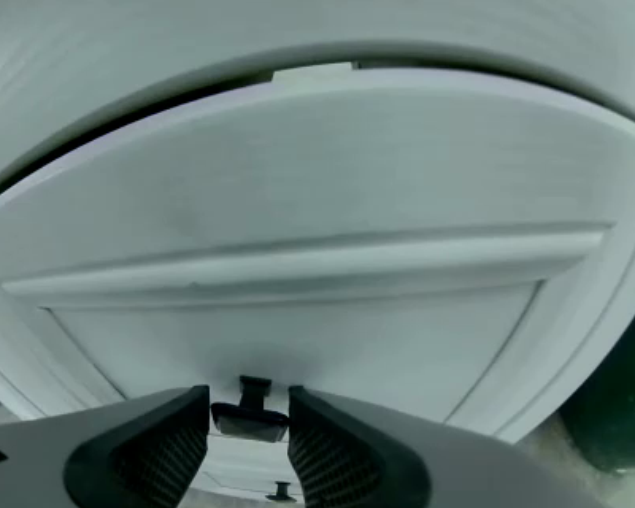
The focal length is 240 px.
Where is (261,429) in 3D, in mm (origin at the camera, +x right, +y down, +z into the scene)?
(-21, 78, 88)

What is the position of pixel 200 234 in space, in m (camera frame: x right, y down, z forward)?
(-0.031, -0.006, 0.058)

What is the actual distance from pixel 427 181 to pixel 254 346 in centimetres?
8.1

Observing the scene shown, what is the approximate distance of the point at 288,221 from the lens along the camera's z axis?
5.8 centimetres

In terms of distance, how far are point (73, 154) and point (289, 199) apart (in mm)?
66

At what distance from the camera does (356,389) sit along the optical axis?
10.6 centimetres

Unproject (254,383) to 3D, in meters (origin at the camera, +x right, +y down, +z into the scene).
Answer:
(-0.027, 0.061, 0.099)

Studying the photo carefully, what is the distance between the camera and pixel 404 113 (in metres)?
0.046

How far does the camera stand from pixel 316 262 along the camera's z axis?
0.063 metres

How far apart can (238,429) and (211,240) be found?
0.086m

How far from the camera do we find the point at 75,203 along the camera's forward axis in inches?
1.97

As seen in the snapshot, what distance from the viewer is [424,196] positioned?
0.185 ft

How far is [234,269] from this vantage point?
0.206ft

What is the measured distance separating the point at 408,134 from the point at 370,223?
0.022 meters

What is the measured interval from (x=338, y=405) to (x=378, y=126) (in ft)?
0.302

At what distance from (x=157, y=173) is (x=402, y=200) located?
0.196 feet

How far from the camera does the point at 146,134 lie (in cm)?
4.4

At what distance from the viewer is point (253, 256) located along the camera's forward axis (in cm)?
6.3
